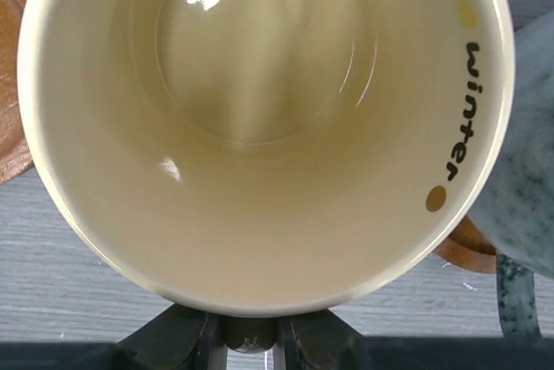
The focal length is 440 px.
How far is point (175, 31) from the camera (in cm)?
14.2
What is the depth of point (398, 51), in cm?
11.4
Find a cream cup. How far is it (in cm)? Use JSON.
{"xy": [263, 113], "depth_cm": 15.5}
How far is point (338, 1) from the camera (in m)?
0.135
